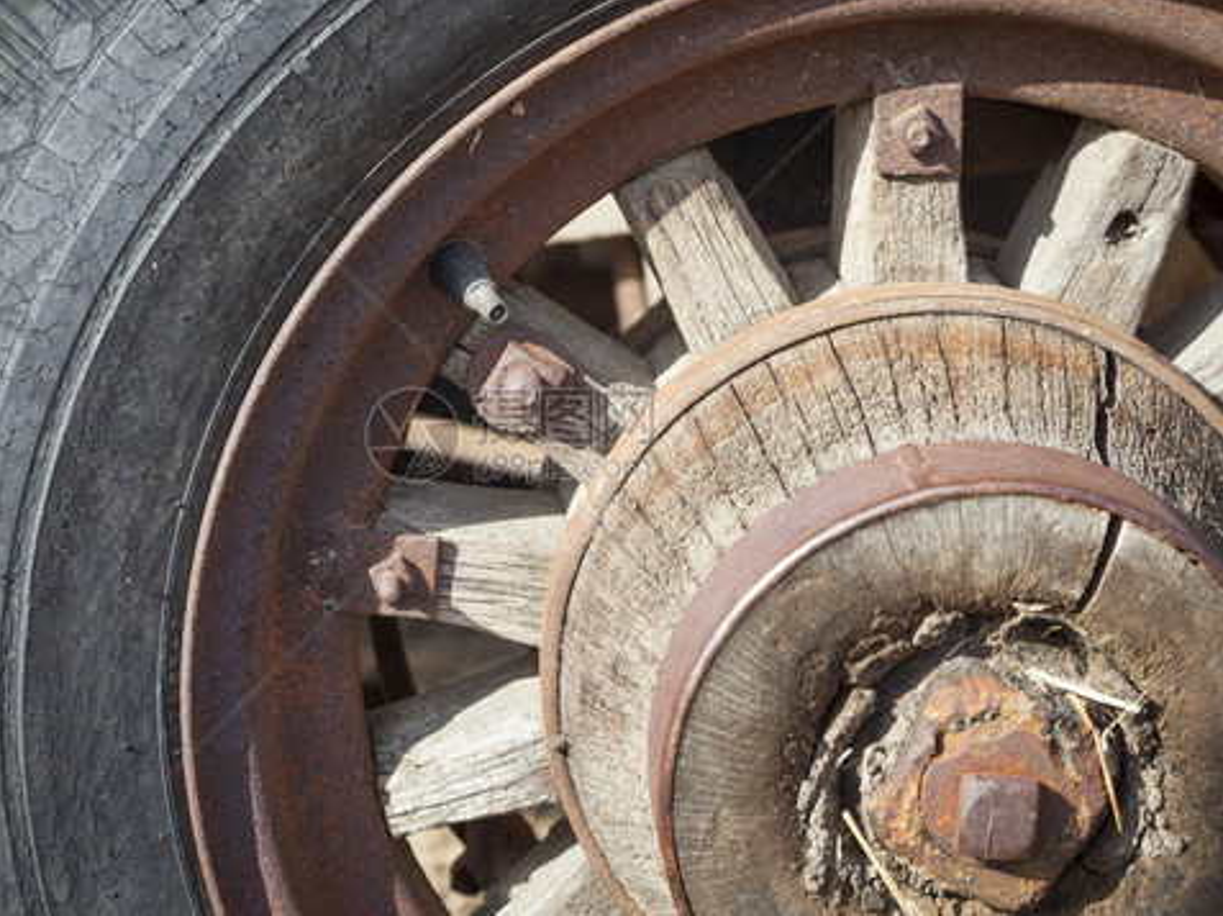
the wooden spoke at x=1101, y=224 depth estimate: 26.7 inches
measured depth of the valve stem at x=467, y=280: 25.5 inches
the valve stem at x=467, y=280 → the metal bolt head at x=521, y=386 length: 1.6 inches
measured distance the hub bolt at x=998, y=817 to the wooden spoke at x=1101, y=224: 8.0 inches
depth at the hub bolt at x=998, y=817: 24.7 inches
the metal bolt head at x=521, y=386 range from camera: 26.1 inches
